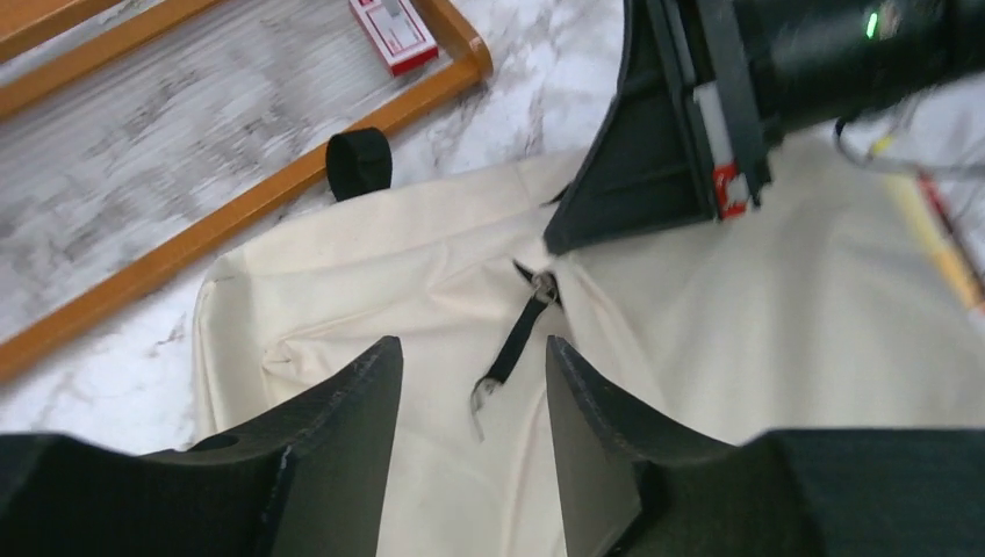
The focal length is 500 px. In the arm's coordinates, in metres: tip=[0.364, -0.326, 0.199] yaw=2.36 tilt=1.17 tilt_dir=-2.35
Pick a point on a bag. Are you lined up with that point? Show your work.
Bag: pixel (777, 318)
Where the gripper would land if it went straight down: (483, 381)
Error right in the picture ≈ 0.156 m
Error up in the picture ≈ 0.033 m
Picture right, in the arm's axes = (cos(yaw), sin(yaw)) = (cos(2.36), sin(2.36)) = (-0.710, 0.704)
Picture up, in the arm's axes = (-sin(yaw), cos(yaw)) = (-0.704, -0.710)
Move = error right × picture right + error up × picture up = 0.156 × (-0.710, 0.704) + 0.033 × (-0.704, -0.710) = (-0.134, 0.086) m
Goal = tip + move = (0.364, -0.326) + (-0.134, 0.086) = (0.230, -0.240) m
Length of the move = √((-0.134)² + 0.086²) = 0.159 m
Lined up (within 0.02 m)? 0.159 ≥ 0.02, so no
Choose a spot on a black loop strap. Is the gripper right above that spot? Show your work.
Black loop strap: pixel (357, 153)
Where the gripper would land if it went straight down: (483, 381)
Error right in the picture ≈ -0.077 m
Error up in the picture ≈ 0.138 m
Picture right, in the arm's axes = (cos(yaw), sin(yaw)) = (cos(2.36), sin(2.36)) = (-0.710, 0.704)
Picture up, in the arm's axes = (-sin(yaw), cos(yaw)) = (-0.704, -0.710)
Move = error right × picture right + error up × picture up = -0.077 × (-0.710, 0.704) + 0.138 × (-0.704, -0.710) = (-0.042, -0.152) m
Goal = tip + move = (0.364, -0.326) + (-0.042, -0.152) = (0.322, -0.478) m
Length of the move = √((-0.042)² + (-0.152)²) = 0.158 m
Lined up (within 0.02 m)? 0.158 ≥ 0.02, so no
